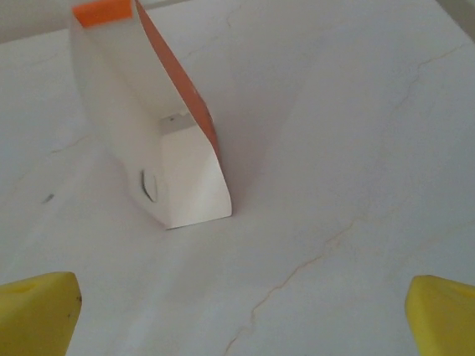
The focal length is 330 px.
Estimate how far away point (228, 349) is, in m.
0.214
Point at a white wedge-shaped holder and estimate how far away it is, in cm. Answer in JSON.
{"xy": [123, 131], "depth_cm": 24.9}
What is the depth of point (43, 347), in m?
0.079
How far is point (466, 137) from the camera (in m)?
0.273
